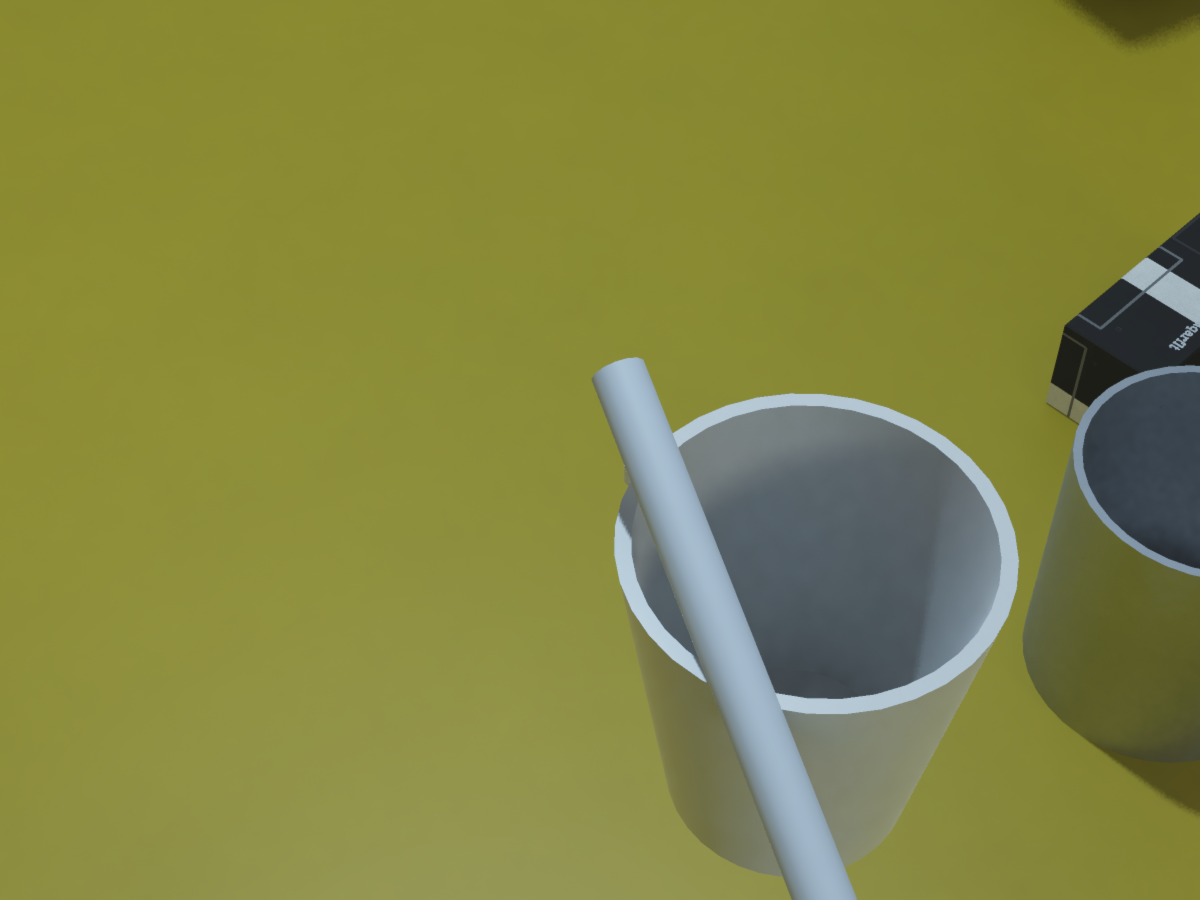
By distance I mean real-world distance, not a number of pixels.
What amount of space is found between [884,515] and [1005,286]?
0.486 meters

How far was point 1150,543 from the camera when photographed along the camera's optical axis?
2.447 feet

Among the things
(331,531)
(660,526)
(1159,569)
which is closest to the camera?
(660,526)

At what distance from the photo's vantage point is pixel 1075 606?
2.195ft

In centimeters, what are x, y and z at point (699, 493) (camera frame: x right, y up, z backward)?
(1.9, -0.8, -38.0)

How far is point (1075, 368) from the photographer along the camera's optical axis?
0.782 m

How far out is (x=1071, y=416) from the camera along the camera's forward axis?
2.625 ft

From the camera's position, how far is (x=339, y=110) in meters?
0.928

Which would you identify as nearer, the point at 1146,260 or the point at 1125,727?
the point at 1125,727

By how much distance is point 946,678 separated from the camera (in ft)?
1.099

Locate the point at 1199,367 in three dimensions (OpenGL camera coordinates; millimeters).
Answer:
(203, 28, -676)

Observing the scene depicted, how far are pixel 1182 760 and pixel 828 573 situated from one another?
0.345m

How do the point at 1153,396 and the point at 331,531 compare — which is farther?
the point at 331,531

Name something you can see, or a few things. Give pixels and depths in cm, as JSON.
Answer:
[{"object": "cup", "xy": [827, 606], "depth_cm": 40.8}]

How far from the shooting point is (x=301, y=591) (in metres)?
0.749

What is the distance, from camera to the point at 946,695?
34.1cm

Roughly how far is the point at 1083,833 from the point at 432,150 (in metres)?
0.427

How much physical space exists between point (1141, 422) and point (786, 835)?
0.408 m
